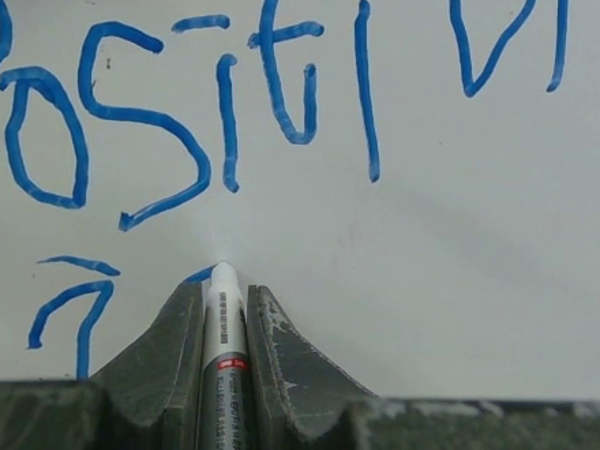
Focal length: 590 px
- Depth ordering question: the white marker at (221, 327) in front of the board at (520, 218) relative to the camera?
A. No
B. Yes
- B
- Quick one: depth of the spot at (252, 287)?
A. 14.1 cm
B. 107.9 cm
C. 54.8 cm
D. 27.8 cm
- A
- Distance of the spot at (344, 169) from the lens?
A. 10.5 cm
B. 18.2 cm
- B
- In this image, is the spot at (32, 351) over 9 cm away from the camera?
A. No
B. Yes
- B
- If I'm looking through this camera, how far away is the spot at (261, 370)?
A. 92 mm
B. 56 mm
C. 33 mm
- A
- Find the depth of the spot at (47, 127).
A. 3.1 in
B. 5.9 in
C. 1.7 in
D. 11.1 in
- B
